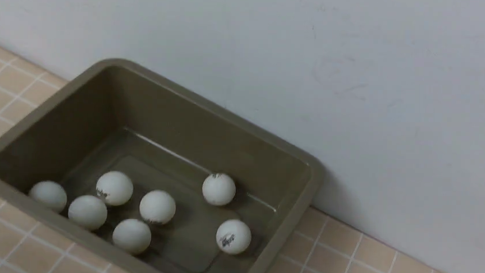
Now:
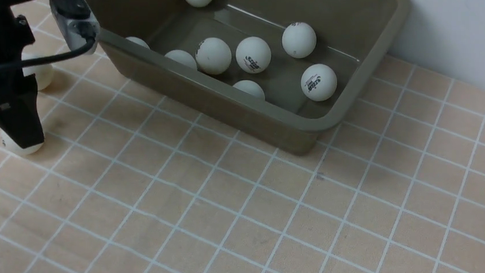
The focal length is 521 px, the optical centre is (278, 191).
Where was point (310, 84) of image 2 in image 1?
[224, 241]
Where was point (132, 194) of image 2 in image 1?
out of view
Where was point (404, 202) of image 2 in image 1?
out of view
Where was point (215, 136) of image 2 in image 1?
out of view
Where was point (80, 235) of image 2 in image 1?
out of view
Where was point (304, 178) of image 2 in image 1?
out of view
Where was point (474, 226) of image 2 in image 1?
out of view
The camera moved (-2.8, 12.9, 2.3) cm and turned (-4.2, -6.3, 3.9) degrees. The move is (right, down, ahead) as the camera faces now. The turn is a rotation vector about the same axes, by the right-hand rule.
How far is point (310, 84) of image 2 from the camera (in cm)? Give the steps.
Same point in image 1: (224, 241)
Lens distortion: small
Without the rotation = (224, 241) rotated by (4.2, 6.3, -3.9) degrees = (284, 204)
Shift in y = 204 - 84 = 120 px
Pixels from centre = 204 - 191 = 13 px
Depth = (focal length * move down - pixels from centre * move ahead) / shift = (521 * 12.9 - 13 * 2.3) / 120 = (6720.9 - 29.9) / 120 = 6691 / 120 = 55.8 cm
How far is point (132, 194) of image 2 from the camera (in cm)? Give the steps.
Same point in image 1: out of view, so can't triangulate
Depth by eye: about 51.7 cm
